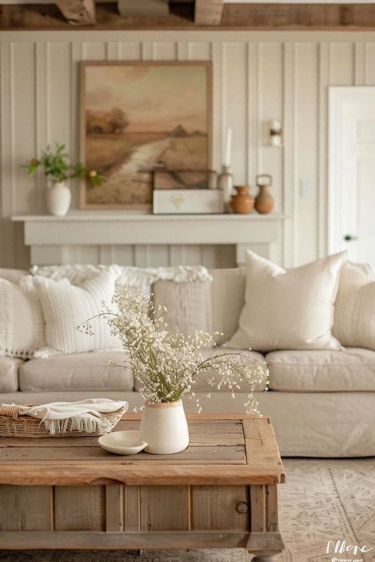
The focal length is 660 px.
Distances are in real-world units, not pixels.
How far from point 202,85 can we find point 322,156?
1.08m

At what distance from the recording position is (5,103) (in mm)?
5074

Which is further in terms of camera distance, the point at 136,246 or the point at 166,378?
the point at 136,246

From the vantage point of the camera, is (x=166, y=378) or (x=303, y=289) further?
(x=303, y=289)

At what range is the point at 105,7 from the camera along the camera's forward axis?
486 cm

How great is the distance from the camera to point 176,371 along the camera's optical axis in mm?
1848

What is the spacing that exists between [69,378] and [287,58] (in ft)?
10.7

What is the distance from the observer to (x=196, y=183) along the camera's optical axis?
503 cm

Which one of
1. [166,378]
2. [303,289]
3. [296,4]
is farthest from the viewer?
[296,4]

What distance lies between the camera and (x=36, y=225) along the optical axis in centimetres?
488

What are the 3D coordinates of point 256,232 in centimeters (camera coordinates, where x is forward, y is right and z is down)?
(490, 51, -36)

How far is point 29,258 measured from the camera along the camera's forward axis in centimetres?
512

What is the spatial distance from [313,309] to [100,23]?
9.58 feet

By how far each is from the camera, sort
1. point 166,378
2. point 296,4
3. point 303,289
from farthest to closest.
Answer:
point 296,4
point 303,289
point 166,378

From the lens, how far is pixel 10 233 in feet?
16.8

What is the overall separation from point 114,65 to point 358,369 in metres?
3.21

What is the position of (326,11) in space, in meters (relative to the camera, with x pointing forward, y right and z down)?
(4.84, 1.03, -1.99)

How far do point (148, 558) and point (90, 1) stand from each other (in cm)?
377

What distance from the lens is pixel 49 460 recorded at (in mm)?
1794

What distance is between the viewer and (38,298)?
3.30 m

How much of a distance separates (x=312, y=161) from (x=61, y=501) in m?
3.95

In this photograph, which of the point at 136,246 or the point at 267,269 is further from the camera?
the point at 136,246

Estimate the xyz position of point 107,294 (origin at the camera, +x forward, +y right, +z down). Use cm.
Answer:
(334, -41, 7)
